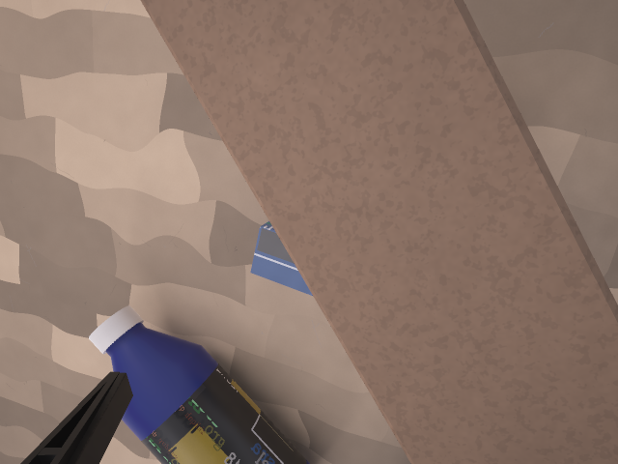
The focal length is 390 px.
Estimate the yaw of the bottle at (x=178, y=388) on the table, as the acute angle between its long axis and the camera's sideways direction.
Roughly 45 deg.
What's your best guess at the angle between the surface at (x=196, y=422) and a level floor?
Roughly 47 deg.
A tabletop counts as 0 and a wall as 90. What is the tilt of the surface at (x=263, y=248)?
Roughly 0 deg.
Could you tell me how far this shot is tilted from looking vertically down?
Roughly 24 deg.
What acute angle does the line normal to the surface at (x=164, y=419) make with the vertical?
Roughly 27 deg.
